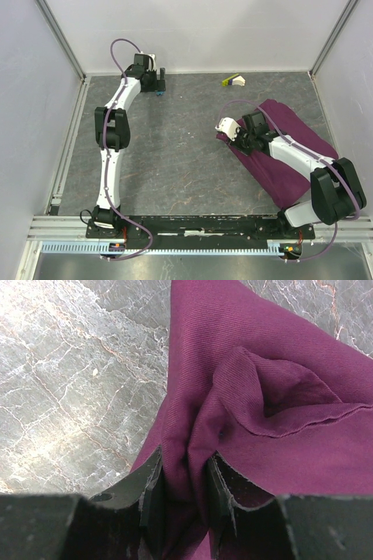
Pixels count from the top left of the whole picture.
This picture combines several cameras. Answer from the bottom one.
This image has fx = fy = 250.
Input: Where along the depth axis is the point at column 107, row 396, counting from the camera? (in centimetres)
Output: 18.0
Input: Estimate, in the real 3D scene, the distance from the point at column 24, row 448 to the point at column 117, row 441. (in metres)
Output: 0.064
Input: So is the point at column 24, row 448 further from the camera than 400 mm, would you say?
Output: Nope.
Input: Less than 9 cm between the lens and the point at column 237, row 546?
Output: Yep.
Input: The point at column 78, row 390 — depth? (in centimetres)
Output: 17.4
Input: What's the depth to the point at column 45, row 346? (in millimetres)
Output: 162
